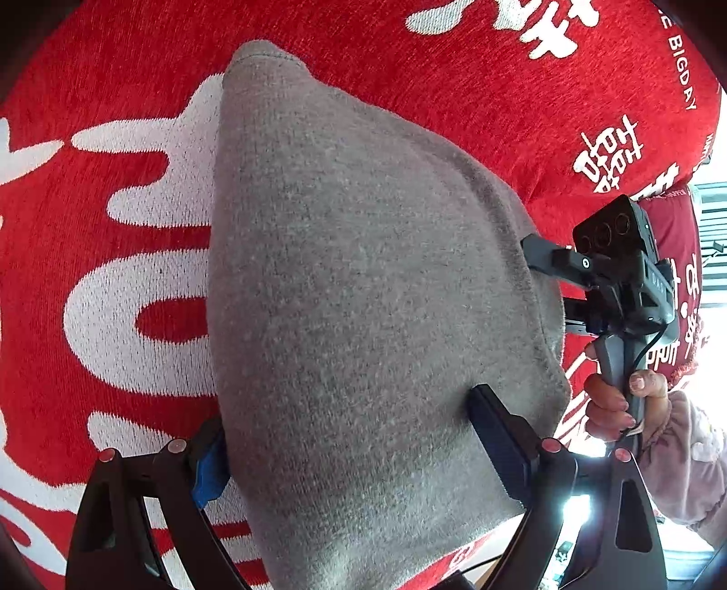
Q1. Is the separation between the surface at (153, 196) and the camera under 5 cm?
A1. no

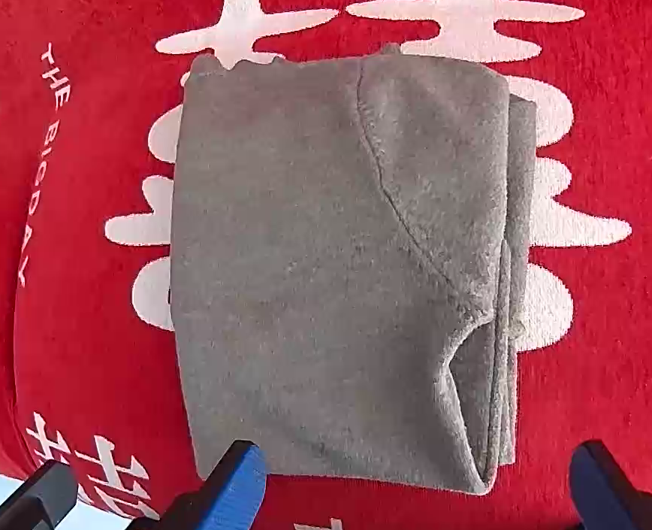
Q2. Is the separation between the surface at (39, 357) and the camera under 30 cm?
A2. no

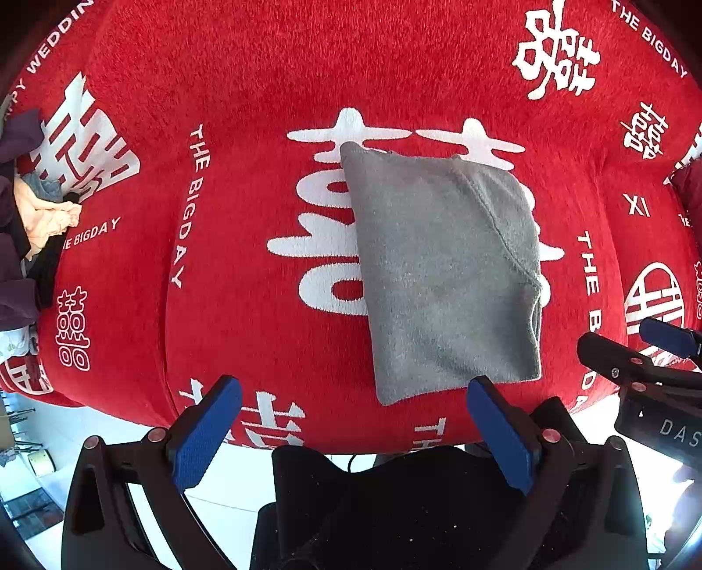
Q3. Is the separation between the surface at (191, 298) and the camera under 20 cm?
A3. no

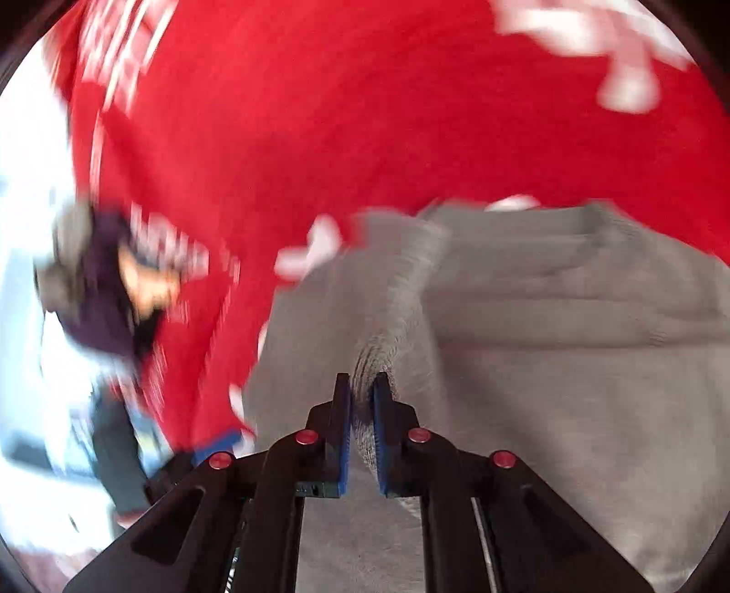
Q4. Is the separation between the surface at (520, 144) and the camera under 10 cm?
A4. no

